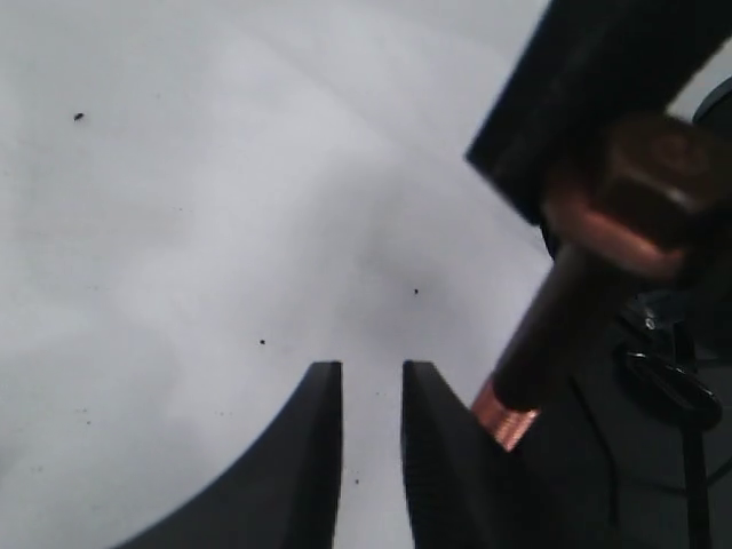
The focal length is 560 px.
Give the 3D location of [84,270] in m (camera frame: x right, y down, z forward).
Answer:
(-0.103, 0.007, 0.207)

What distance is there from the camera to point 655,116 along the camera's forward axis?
2.81 inches

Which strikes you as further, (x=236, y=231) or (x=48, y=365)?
(x=236, y=231)

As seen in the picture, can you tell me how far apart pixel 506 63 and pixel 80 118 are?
1.101 ft

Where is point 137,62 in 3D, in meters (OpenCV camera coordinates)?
(-0.105, -0.086, 0.260)

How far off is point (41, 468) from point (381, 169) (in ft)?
0.695

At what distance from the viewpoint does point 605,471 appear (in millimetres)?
297

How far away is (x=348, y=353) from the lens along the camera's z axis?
0.251 m

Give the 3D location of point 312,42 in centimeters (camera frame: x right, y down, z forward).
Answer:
(-3.2, -12.3, 33.6)

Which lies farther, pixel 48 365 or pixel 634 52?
pixel 48 365

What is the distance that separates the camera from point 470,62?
42.7 cm

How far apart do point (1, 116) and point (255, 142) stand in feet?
0.341

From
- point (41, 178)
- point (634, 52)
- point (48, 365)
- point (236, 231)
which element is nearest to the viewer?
point (634, 52)

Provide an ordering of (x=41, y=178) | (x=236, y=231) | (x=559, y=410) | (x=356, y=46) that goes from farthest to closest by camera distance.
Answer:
(x=356, y=46), (x=559, y=410), (x=236, y=231), (x=41, y=178)

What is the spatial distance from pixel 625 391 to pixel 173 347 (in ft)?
0.849

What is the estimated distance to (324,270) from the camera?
26.5cm

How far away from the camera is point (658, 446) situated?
1.074ft

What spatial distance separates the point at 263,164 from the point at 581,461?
0.719 feet

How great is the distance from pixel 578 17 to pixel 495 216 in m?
0.297

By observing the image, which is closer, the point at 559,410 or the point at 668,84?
the point at 668,84

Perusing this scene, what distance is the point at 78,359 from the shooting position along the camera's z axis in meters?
0.194

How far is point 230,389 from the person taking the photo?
21.6cm

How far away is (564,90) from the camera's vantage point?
6.9 centimetres
